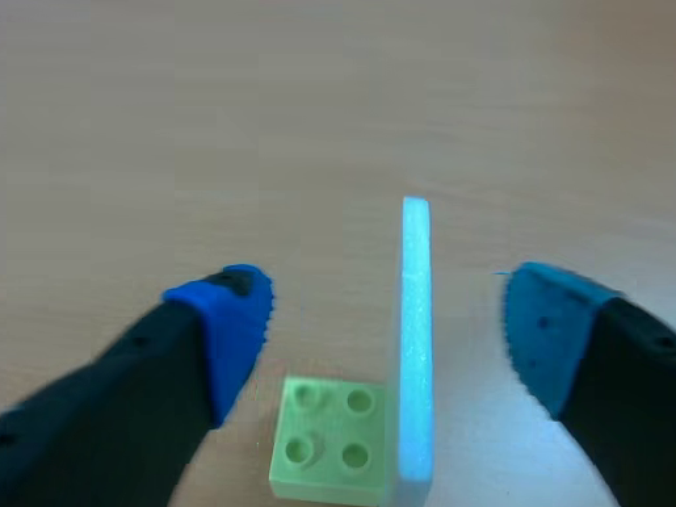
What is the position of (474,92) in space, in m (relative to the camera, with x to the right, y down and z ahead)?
(0.078, -0.092, 0.295)

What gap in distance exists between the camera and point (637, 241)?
23.1 centimetres

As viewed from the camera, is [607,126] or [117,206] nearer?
[117,206]

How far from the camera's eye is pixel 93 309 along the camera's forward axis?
0.204 m

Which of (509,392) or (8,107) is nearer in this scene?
(509,392)

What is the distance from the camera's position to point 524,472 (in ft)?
0.569

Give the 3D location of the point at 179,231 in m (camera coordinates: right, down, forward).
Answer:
(-0.069, -0.009, 0.226)

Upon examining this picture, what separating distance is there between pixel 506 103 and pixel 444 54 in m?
0.055

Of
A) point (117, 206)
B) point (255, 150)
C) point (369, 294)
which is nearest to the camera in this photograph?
point (369, 294)

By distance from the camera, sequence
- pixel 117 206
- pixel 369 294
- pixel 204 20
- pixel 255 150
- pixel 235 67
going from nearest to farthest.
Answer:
1. pixel 369 294
2. pixel 117 206
3. pixel 255 150
4. pixel 235 67
5. pixel 204 20

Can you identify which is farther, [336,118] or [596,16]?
[596,16]

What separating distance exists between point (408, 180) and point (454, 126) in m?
0.050

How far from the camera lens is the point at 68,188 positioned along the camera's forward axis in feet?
0.787

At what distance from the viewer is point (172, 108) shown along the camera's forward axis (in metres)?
0.277

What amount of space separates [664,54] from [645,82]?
4.1 centimetres

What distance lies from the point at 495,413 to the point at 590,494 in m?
0.039

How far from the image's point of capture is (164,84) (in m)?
0.290

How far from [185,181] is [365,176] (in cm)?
8.5

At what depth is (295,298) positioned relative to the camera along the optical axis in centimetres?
20.7

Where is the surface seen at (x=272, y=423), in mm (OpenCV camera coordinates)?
(-23, 59, 179)

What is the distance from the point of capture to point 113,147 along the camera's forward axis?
25.7 centimetres

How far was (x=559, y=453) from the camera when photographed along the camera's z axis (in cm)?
17.7

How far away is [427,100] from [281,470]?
0.214 metres
